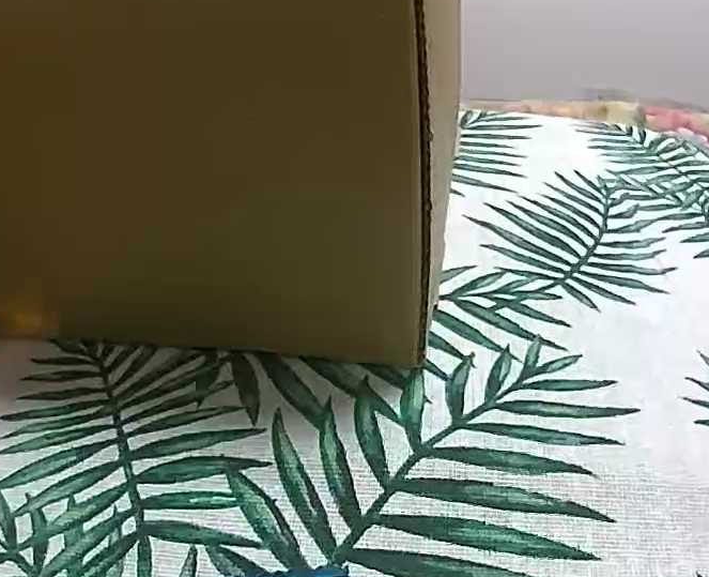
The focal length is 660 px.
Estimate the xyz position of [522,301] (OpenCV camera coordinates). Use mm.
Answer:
(55, 2, 212)

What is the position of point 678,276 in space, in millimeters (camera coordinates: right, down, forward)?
(121, -11, 227)

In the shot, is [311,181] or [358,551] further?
[311,181]

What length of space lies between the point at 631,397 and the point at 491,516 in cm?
6.1

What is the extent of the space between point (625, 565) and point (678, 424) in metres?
0.052

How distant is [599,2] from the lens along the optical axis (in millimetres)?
1742

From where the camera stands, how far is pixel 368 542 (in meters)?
0.137

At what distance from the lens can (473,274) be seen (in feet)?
0.742

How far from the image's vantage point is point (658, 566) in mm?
128

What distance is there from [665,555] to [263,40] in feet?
0.471

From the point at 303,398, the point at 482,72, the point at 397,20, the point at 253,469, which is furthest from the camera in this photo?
the point at 482,72

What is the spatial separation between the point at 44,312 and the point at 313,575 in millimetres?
130

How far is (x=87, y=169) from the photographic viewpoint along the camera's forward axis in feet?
0.531

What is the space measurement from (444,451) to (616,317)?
3.37 inches

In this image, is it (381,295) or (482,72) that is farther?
(482,72)

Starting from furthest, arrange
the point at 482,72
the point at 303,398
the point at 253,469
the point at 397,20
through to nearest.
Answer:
the point at 482,72
the point at 303,398
the point at 253,469
the point at 397,20

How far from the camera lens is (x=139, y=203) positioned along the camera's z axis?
0.166 metres

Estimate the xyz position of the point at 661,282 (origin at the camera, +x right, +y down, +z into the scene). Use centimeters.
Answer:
(11.2, -0.8, 22.3)

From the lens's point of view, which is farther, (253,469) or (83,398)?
(83,398)

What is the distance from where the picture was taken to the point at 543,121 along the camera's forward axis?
35.6cm

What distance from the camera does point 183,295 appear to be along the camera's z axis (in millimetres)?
185

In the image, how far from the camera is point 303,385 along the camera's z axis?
0.180 metres

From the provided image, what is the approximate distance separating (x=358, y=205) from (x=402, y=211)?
0.034 feet
